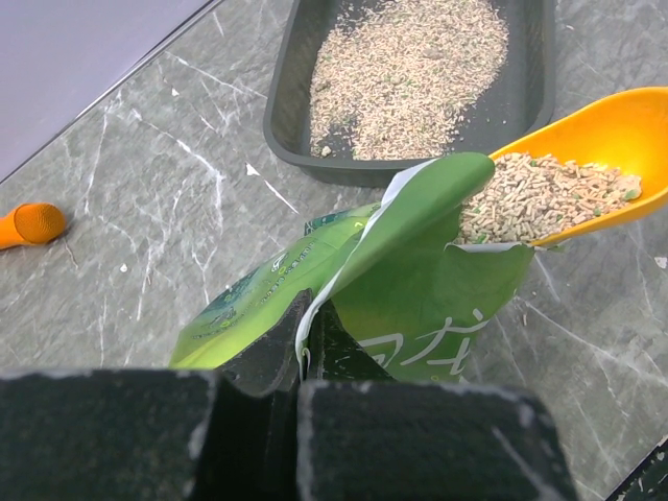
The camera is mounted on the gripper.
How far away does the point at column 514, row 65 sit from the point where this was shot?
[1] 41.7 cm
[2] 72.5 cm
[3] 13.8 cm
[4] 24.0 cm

1

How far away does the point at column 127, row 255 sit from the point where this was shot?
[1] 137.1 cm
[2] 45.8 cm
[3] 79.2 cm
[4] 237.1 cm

2

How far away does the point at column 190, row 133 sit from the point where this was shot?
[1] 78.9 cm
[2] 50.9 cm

2

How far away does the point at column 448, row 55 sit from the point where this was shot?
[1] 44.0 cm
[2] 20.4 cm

1

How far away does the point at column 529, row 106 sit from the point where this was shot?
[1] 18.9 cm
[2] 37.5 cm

2

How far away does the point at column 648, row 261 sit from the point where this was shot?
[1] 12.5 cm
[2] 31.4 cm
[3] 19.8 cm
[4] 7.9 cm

2

